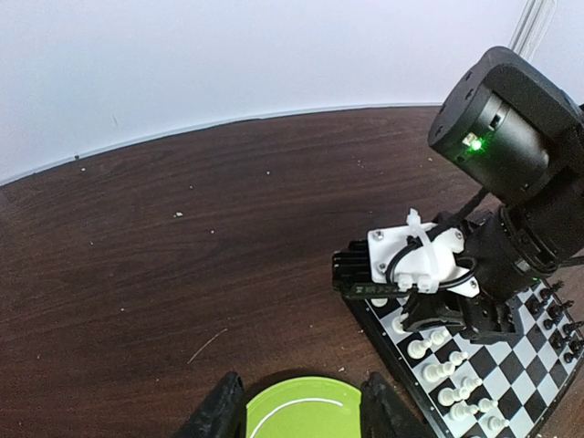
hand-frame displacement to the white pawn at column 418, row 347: Right by 0.119 m / down by 0.142 m / forward by 0.146 m
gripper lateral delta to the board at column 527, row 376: Right by 0.271 m
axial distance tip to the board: 0.112 m
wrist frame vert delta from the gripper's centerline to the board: Down by 0.187 m
